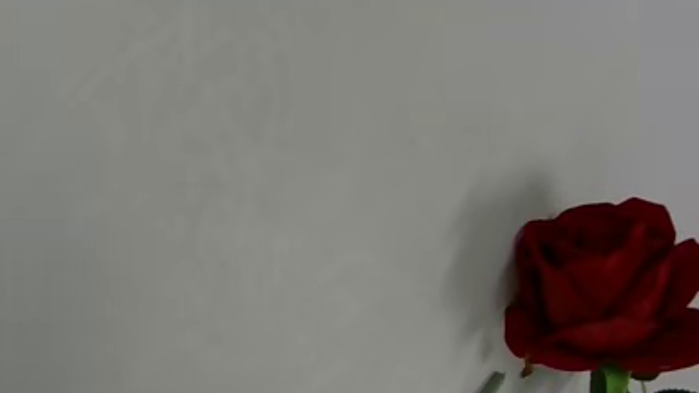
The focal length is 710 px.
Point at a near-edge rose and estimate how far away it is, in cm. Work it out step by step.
Pixel: (585, 287)
Edges: (602, 203), (602, 364)
Span in the image = 364 − 203 = 161 px
True span ≈ 7.7 cm
Distance from the camera = focal length × true span / span in the image = 710 × 7.7 / 161 = 34.0 cm
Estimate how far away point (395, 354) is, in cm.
33.0
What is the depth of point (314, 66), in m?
0.268
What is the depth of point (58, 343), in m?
0.235
